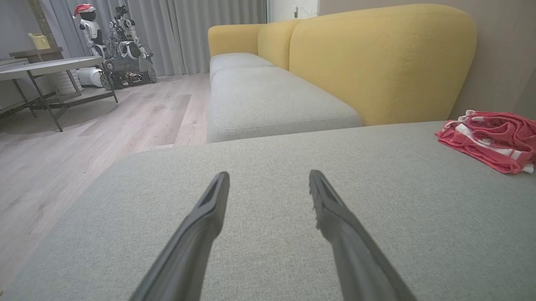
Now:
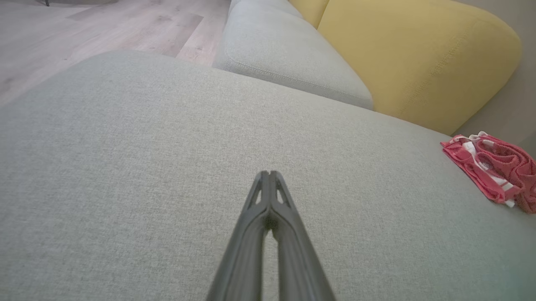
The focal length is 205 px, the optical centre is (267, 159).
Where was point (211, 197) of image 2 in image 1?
[224, 272]
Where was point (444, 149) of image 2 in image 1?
[439, 140]
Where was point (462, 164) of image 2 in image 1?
[463, 147]
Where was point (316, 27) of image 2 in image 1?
[288, 69]
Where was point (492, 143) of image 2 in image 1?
[482, 118]
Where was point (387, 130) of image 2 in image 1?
[375, 143]
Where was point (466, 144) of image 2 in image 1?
[458, 128]
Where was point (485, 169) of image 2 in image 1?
[487, 144]
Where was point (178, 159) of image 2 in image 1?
hidden
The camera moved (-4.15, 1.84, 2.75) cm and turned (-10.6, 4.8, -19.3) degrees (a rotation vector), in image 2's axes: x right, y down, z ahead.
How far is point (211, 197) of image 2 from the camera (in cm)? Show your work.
Match in image 1: (224, 272)
Lens distortion: small
Corrected for the turn = (224, 272) rotated by (10.6, -4.8, 19.3) degrees = (182, 208)
Disparity in x = 182 - 211 = -29 px
Pixels from centre = 182 - 267 = -85 px
Depth = (focal length · move right - pixels from centre · move ahead) / disparity = (205 · (-4.15) - (-85) · 2.75) / (-29) = (-850.75 - (-233.75)) / (-29) = -617 / (-29) = 21.3 cm
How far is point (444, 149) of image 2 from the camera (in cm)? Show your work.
Match in image 1: (439, 140)
Lens distortion: small
Corrected for the turn = (439, 140) rotated by (10.6, -4.8, 19.3) degrees = (416, 157)
Disparity in x = 416 - 444 = -28 px
Pixels from centre = 416 - 267 = 149 px
Depth = (focal length · move right - pixels from centre · move ahead) / disparity = (205 · (-4.15) - 149 · 2.75) / (-28) = (-850.75 - 409.75) / (-28) = -1260.5 / (-28) = 45.0 cm
